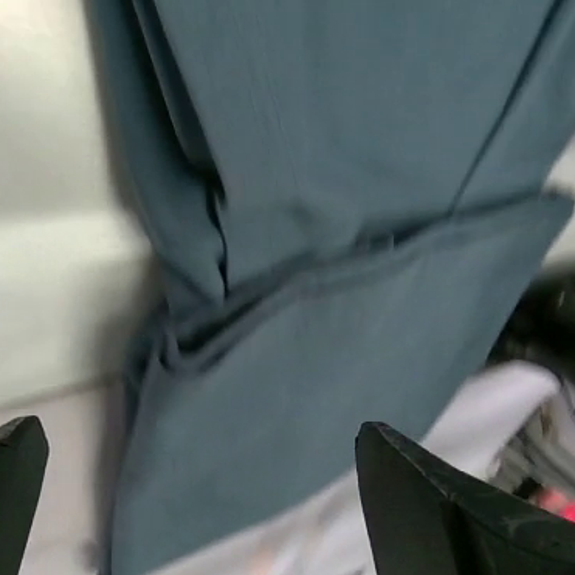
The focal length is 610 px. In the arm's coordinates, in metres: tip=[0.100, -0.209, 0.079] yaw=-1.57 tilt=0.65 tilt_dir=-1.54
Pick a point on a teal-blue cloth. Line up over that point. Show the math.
Teal-blue cloth: pixel (340, 154)
Spot straight below the gripper: (71, 289)
Gap right in the image: about 0.093 m
Gap up in the image: about 0.019 m
Image right, in the arm's axes = (cos(yaw), sin(yaw)) = (cos(-1.57), sin(-1.57)) = (0.001, -1.000)
Image up, in the arm's axes = (-sin(yaw), cos(yaw)) = (1.000, 0.001)
Move = gap right * image right + gap up * image up = 0.093 * (0.001, -1.000) + 0.019 * (1.000, 0.001) = (0.019, -0.093) m
Goal = tip + move = (0.100, -0.209) + (0.019, -0.093) = (0.119, -0.302) m
Distance to move = sqrt(0.019^2 + (-0.093)^2) = 0.095 m
Lined up already (within 0.02 m)? 0.095 >= 0.02, so no
